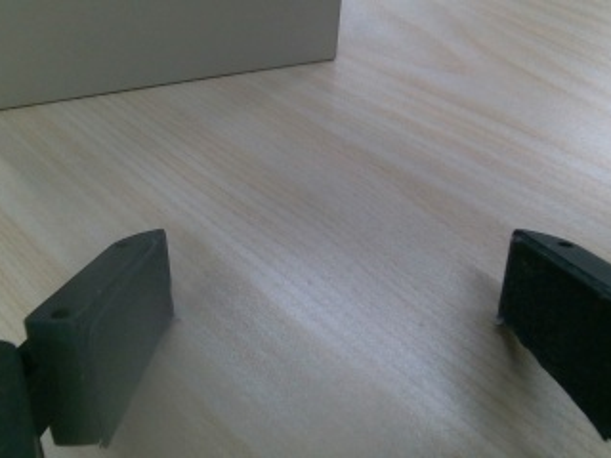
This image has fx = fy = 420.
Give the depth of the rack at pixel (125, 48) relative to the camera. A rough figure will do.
13 centimetres

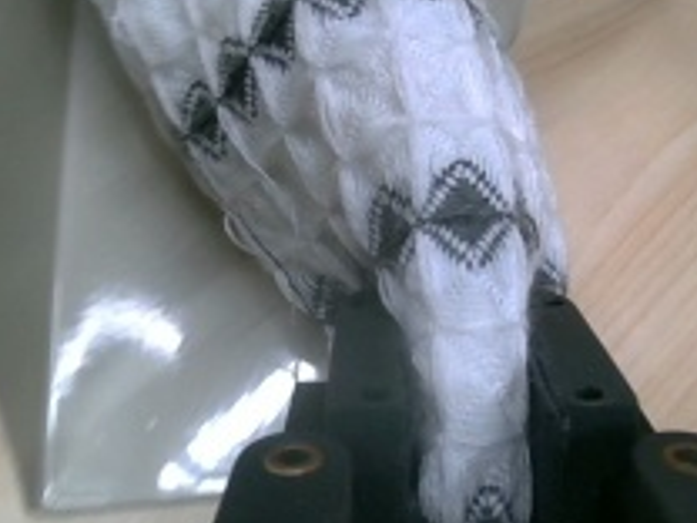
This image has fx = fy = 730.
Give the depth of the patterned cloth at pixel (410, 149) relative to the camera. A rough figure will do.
8 centimetres

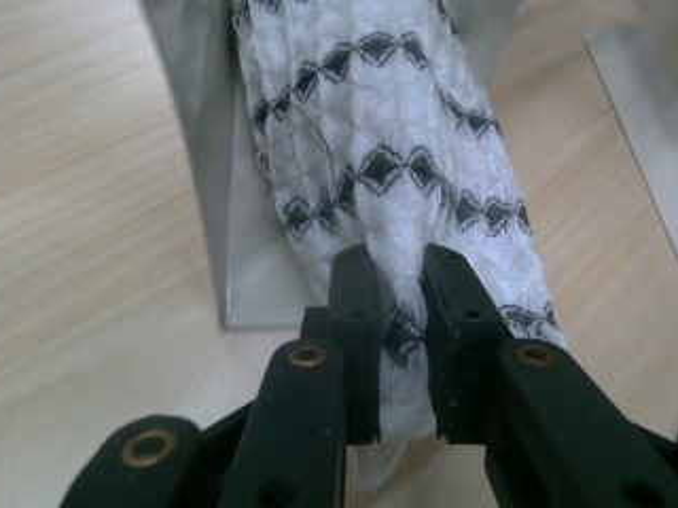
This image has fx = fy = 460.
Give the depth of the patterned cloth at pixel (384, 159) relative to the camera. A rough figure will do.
9 centimetres

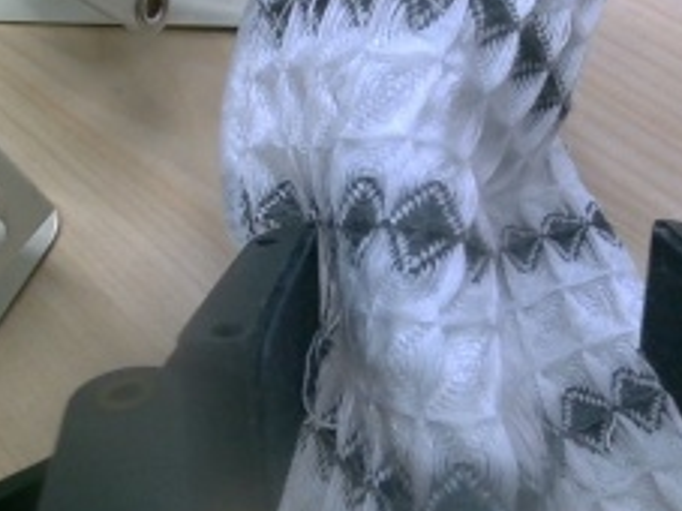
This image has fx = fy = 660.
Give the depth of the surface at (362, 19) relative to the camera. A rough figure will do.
8 centimetres

